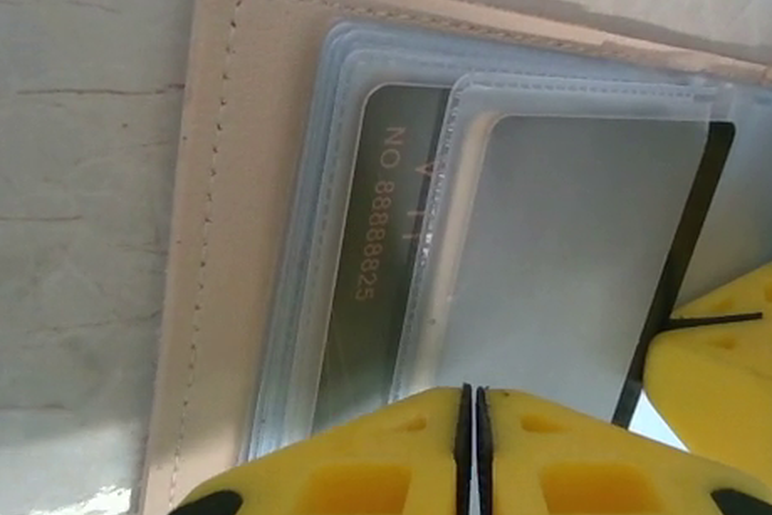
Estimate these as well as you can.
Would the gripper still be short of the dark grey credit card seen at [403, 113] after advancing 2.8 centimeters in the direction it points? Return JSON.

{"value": false}

